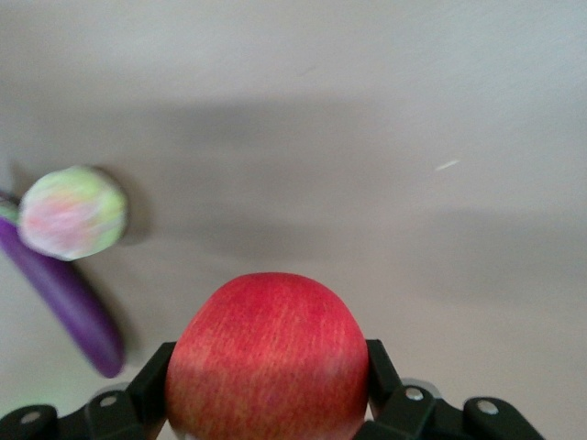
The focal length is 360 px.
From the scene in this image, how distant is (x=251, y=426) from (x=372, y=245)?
0.20 m

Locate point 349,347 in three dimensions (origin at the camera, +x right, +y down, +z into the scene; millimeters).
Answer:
(19, 45, 126)

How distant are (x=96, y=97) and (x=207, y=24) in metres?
0.12

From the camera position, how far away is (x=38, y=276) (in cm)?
34.1

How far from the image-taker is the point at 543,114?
22.6 cm

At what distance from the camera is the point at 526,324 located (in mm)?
277

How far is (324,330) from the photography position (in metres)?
0.12

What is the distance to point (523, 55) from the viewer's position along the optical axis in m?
0.22

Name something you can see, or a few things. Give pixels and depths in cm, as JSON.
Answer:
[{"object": "round red-orange pomegranate", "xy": [267, 357], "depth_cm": 11.2}]

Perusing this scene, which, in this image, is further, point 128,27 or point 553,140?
point 128,27

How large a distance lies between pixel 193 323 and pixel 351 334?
6.0 centimetres

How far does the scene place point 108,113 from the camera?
30.0cm

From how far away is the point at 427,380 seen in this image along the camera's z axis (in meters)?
0.32

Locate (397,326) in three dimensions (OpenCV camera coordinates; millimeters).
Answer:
(88, 91, 306)

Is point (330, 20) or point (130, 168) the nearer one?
point (330, 20)

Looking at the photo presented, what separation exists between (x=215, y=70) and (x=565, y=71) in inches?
9.12

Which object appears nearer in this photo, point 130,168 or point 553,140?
point 553,140

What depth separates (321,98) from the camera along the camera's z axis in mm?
255
